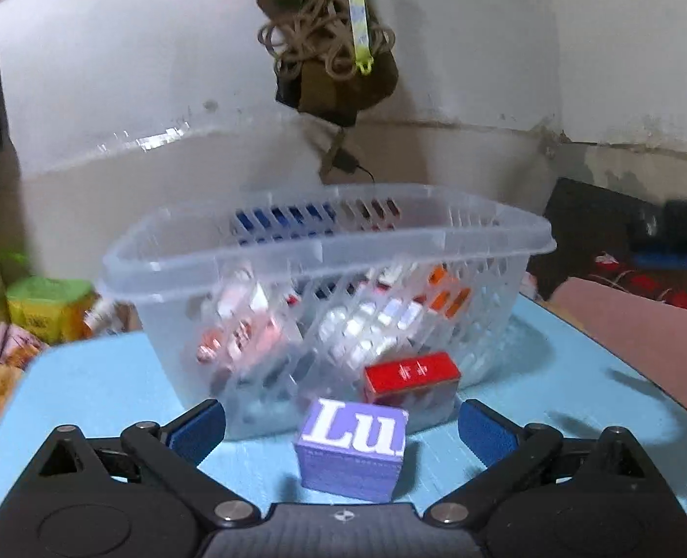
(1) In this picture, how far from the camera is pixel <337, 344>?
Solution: about 19.5 centimeters
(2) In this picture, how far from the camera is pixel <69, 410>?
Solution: about 22.6 centimeters
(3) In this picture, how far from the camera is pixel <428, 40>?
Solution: about 92.9 centimeters
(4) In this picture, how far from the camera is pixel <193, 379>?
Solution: about 17.7 centimeters
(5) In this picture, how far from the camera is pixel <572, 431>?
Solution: about 20.6 centimeters
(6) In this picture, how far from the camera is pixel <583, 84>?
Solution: about 96.4 centimeters
